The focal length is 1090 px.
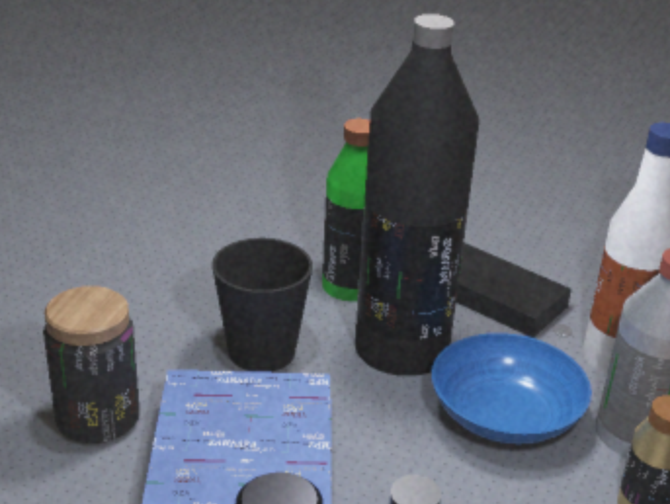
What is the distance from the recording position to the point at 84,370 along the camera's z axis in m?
0.826

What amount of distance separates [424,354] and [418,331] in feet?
0.093

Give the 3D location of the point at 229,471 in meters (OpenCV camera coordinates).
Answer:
(-0.078, 0.164, 0.804)

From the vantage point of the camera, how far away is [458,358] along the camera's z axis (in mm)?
949

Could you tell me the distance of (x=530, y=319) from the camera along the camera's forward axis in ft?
3.318

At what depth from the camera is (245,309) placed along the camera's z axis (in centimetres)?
91.2

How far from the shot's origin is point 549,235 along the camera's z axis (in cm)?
118.2

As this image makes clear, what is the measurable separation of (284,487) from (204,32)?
3.609ft

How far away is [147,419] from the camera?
2.956ft

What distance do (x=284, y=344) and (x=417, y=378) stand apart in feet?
0.401

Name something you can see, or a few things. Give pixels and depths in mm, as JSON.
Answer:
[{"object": "bottle", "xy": [344, 213], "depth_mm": 1008}, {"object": "box", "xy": [508, 292], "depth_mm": 1042}, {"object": "jar", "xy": [92, 364], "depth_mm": 824}]

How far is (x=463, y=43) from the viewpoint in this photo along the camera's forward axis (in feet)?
5.409

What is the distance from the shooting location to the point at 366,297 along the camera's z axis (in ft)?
3.098

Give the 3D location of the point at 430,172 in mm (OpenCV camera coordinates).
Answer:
(75, -62, 855)
